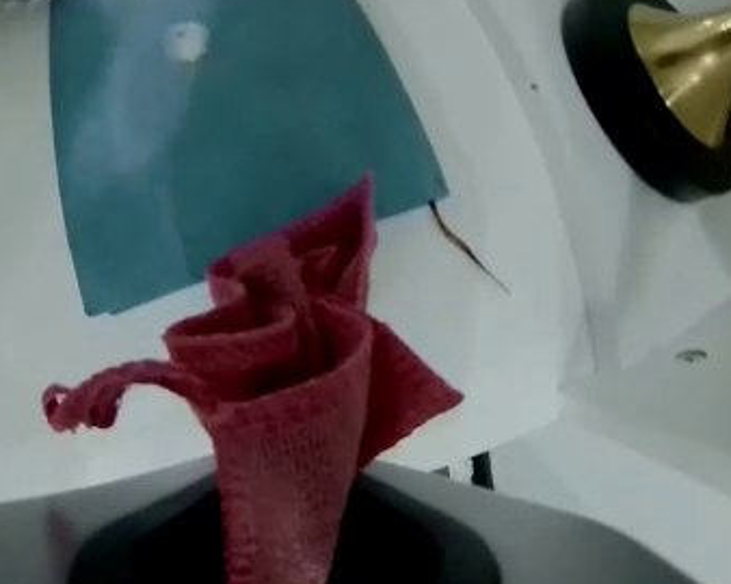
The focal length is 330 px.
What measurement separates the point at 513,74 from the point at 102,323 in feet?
0.70

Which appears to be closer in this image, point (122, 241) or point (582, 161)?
point (122, 241)

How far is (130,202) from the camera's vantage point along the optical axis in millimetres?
106

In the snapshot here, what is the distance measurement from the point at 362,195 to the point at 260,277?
52 millimetres

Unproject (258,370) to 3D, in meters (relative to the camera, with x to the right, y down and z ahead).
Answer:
(-0.026, 0.020, 0.078)

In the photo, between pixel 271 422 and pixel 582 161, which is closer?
pixel 271 422

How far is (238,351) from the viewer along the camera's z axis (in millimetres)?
75

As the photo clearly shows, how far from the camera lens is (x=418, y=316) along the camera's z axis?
0.13m

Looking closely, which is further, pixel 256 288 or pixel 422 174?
pixel 422 174

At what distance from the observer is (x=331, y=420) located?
0.229 ft

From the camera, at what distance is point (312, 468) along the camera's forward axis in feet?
0.22

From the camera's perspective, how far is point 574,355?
14.1 cm

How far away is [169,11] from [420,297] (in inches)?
6.97

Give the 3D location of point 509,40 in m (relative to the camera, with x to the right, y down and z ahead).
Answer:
(0.074, -0.119, 0.134)

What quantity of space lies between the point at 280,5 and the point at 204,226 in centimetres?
11.1

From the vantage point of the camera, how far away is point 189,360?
0.07 meters

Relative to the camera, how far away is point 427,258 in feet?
0.43
